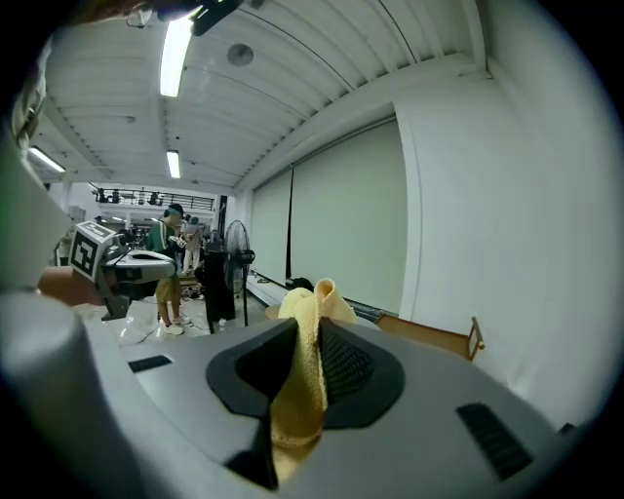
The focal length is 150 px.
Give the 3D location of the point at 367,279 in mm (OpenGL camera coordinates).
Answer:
(558, -315, -1415)

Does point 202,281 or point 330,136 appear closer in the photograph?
point 330,136

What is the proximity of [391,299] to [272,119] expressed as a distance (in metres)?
2.707

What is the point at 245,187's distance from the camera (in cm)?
362.1

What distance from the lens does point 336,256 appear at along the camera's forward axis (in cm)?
170.6

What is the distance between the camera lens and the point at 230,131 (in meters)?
1.819

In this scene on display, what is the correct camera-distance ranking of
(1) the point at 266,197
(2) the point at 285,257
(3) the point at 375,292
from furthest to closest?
(1) the point at 266,197 > (2) the point at 285,257 > (3) the point at 375,292

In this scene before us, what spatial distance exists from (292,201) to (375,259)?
1.683m

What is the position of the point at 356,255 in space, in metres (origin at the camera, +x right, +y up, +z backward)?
(0.471, -0.082, -1.512)

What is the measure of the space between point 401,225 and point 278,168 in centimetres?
237.1

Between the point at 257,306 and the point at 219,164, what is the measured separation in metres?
3.232

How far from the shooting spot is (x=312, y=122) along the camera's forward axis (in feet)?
5.379

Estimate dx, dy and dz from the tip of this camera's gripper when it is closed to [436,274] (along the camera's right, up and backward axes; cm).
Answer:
(86.1, -12.8, -71.9)

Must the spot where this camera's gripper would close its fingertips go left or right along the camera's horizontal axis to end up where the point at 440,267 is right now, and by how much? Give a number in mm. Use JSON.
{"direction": "right", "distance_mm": 878}

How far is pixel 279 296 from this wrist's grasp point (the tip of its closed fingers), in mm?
2374

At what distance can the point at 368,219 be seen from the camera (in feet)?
4.648

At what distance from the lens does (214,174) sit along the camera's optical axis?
320.8 cm

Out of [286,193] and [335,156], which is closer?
[335,156]

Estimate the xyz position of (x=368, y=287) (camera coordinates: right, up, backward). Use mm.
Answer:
(566, -402, -1400)

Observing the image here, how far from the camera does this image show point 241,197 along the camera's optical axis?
12.856ft

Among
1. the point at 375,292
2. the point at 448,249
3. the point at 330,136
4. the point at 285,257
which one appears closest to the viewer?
the point at 448,249

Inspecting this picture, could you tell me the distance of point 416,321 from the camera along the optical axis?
891 millimetres

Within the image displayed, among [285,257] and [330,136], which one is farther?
[285,257]

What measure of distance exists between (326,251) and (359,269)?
1.635 feet

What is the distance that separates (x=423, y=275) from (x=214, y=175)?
181.27 inches

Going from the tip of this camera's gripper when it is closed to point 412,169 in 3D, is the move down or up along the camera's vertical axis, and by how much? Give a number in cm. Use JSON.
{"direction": "up", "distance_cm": 66.4}

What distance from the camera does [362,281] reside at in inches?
57.17
